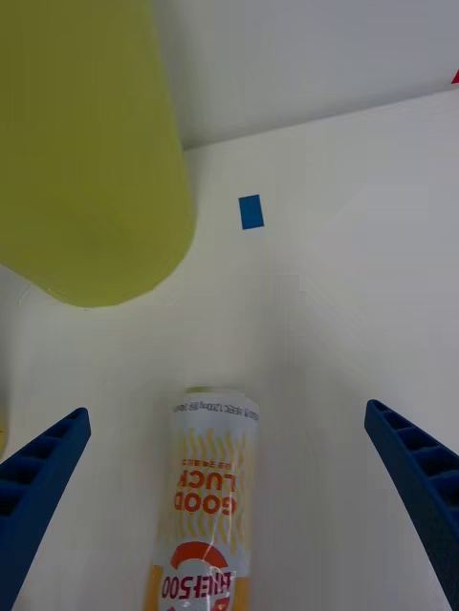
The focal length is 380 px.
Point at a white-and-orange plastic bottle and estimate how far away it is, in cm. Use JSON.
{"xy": [203, 541], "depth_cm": 17.1}
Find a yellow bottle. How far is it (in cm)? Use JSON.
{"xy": [93, 181], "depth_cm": 20.5}
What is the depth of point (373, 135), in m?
0.352
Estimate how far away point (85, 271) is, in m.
0.263
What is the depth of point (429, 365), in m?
0.244
